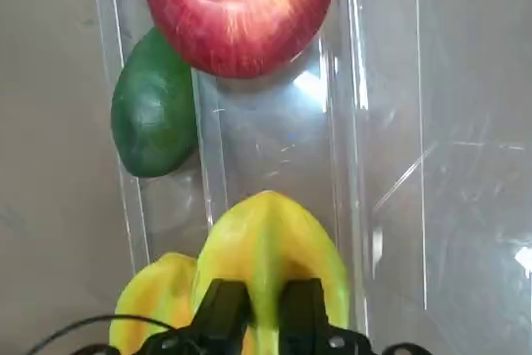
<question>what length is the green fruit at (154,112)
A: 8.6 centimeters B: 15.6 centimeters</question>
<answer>A</answer>
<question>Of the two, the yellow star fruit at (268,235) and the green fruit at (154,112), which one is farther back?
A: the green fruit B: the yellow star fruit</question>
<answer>A</answer>
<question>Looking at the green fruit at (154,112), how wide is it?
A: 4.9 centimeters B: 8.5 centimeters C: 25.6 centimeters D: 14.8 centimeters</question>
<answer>A</answer>
